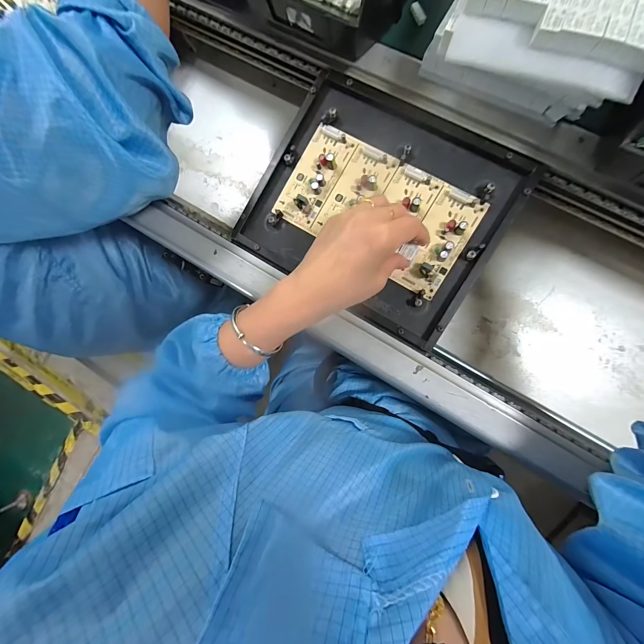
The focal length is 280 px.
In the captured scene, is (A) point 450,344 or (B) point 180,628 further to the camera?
(A) point 450,344

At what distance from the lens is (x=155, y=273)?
0.550 meters

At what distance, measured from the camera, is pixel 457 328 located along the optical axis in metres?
0.415

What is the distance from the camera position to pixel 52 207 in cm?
31.3

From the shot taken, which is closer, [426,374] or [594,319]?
[426,374]

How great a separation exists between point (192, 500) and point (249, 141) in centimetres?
52.5

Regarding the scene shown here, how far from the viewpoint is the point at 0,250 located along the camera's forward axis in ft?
1.235

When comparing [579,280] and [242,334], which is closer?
[242,334]

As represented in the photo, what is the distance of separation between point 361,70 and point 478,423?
0.429 meters

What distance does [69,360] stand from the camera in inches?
46.65

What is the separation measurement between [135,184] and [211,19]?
279mm

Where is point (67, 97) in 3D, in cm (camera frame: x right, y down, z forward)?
(-20.8, -18.3, 23.1)

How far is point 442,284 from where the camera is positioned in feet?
1.075

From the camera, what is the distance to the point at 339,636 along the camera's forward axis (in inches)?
4.86

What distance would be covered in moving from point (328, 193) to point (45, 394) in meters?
1.534

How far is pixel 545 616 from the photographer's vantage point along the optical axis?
0.466 feet

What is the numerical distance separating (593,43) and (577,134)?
0.304 ft

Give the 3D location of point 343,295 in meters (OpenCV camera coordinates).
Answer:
(0.019, -0.024, 0.253)

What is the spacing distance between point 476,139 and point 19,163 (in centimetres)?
44.6

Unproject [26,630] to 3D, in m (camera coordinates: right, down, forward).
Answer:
(-0.129, 0.135, 0.124)

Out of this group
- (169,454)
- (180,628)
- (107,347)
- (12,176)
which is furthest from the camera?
(107,347)

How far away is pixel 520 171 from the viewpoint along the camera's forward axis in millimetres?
312

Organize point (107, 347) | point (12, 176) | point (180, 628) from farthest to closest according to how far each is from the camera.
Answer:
1. point (107, 347)
2. point (12, 176)
3. point (180, 628)
